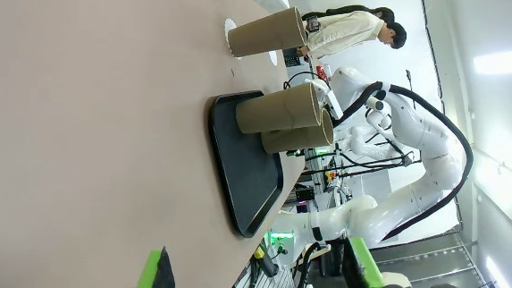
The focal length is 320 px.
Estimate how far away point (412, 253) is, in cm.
345.1
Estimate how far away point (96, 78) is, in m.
0.299
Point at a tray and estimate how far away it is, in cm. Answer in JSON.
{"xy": [251, 173], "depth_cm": 66.4}
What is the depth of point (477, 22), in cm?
286.4
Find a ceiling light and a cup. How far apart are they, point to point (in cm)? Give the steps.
Ceiling light: pixel (507, 63), depth ≈ 245.1 cm
Cup: pixel (279, 31), depth ≈ 63.6 cm
Gap in the image plane ≈ 241.4 cm
Depth gap = 245.1 - 63.6 = 181.5 cm
Distance = √(gap in the image plane² + depth gap²) = √(241.4² + 181.5²) = 302.0 cm
